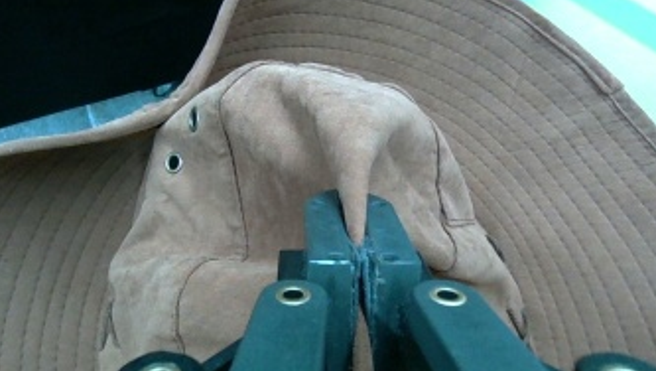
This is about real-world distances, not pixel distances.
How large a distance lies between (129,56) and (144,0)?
0.182 m

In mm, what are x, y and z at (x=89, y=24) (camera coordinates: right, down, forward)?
(-634, -427, 1115)

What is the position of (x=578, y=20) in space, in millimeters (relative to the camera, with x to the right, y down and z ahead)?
(769, -506, 1367)

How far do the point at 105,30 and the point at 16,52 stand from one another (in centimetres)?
22.5

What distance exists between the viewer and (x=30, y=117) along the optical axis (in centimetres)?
123.8

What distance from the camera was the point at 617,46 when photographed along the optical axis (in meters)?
1.314

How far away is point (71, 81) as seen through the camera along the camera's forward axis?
121.6 cm

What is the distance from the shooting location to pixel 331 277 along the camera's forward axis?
0.081 metres

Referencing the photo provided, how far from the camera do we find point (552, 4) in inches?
55.13

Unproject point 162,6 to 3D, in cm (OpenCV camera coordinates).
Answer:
(-46.3, -49.8, 118.5)

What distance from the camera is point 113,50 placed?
1207 millimetres

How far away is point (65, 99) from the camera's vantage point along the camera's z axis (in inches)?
49.28

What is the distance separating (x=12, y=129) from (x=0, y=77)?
8.67 inches

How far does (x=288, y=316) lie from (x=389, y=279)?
0.87 inches

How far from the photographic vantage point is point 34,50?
109.0cm

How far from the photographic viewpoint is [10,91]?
3.756 feet
